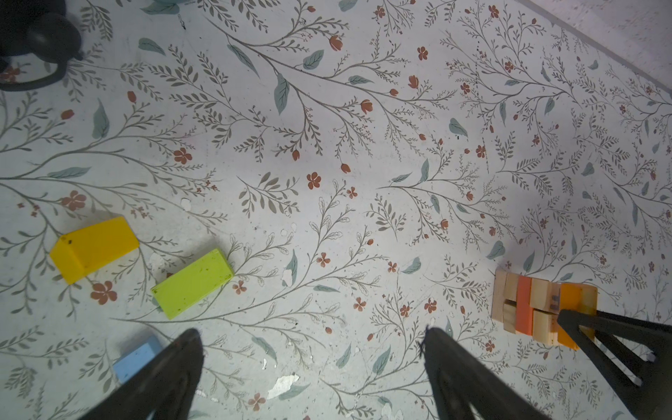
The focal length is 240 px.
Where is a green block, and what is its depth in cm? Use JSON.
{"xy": [193, 284], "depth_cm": 20.5}
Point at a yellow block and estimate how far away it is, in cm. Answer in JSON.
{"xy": [95, 247], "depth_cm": 18.3}
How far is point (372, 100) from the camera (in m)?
0.277
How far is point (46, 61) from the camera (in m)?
0.193
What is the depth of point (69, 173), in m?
0.199
